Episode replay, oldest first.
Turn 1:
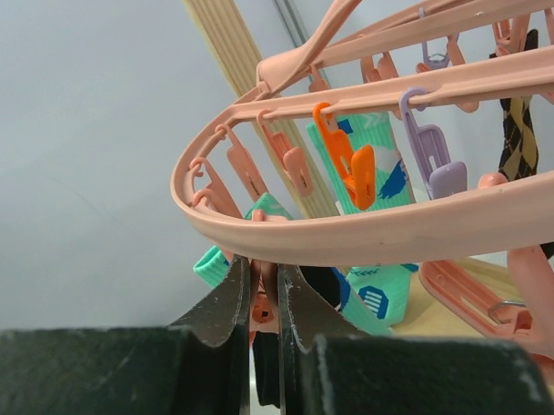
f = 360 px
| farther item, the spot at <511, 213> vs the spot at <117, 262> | spot at <117, 262> |
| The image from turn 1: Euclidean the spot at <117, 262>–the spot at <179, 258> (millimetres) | 138 |
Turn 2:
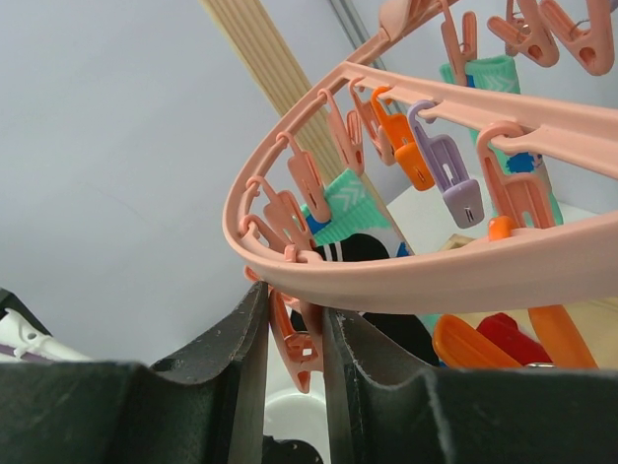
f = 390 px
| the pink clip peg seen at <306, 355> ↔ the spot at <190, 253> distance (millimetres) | 755 |
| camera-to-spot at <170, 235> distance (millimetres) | 822 |
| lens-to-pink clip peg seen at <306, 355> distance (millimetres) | 141 |
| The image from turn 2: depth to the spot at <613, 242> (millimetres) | 67 |
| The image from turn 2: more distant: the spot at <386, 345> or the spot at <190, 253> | spot at <190, 253> |
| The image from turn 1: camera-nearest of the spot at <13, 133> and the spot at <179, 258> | spot at <13, 133> |
